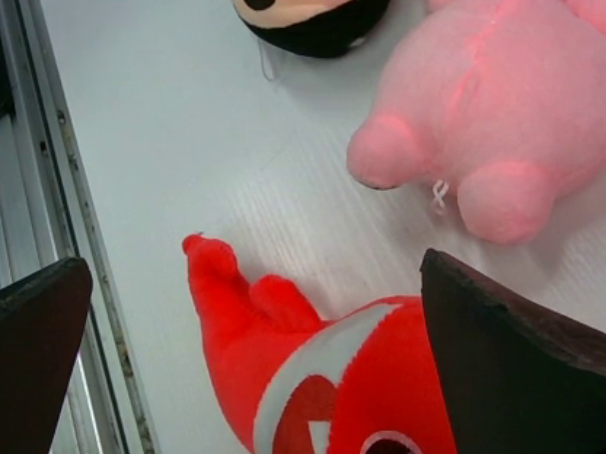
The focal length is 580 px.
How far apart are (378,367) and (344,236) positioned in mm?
131

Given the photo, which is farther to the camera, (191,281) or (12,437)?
(191,281)

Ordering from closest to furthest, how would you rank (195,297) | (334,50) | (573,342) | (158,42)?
(573,342) < (195,297) < (334,50) < (158,42)

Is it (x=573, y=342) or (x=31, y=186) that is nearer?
(x=573, y=342)

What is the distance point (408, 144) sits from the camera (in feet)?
0.867

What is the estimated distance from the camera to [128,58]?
0.451m

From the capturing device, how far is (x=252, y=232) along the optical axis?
14.24 inches

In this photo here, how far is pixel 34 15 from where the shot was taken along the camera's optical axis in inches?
20.74

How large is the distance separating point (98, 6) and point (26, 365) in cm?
45.5

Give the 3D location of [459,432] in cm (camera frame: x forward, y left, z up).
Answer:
(12.4, -3.3, -4.3)

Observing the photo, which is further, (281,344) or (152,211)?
(152,211)

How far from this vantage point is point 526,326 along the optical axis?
0.095 meters

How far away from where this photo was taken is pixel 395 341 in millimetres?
217

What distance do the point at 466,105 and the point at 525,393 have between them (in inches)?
6.91

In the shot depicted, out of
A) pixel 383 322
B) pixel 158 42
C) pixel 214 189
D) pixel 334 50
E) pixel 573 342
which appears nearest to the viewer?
pixel 573 342

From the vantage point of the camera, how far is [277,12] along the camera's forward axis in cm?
31.1

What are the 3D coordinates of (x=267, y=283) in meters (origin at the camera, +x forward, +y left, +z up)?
(0.282, 0.018, -0.027)

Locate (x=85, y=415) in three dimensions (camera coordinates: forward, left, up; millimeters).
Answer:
(375, 142, -123)

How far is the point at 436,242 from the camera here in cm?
31.3

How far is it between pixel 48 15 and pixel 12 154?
14.1 centimetres

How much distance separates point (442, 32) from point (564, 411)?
0.220 meters

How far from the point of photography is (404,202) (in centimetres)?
32.6
